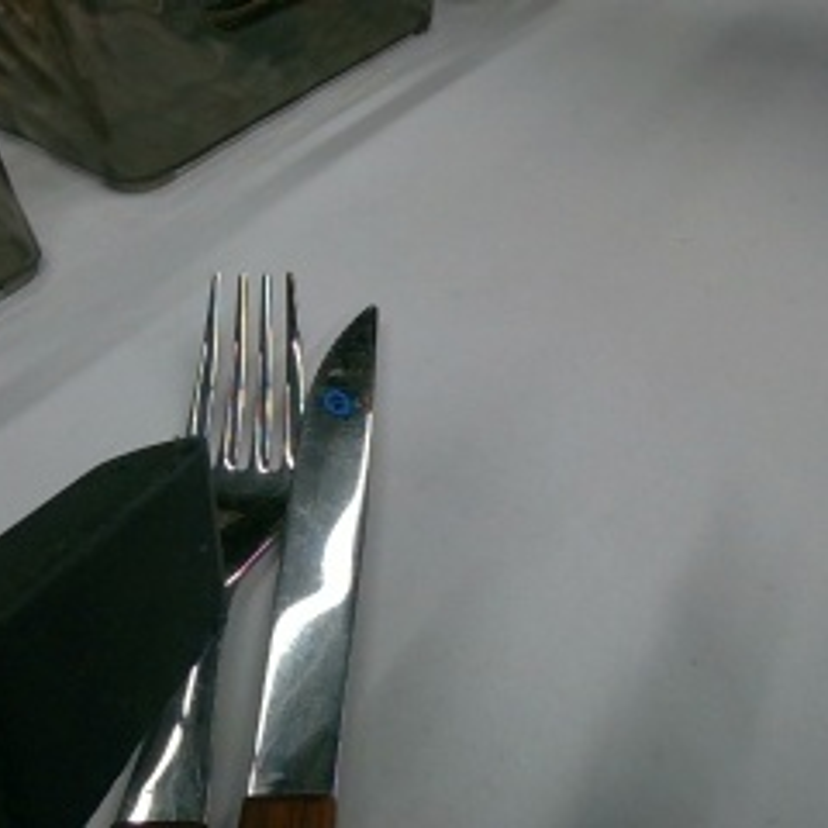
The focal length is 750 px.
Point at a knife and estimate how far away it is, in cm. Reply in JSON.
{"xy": [301, 702], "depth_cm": 12.0}
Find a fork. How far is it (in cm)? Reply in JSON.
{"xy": [246, 519], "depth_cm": 14.2}
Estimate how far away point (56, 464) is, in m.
0.15
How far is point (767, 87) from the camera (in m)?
0.29
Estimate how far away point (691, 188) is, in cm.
23.9
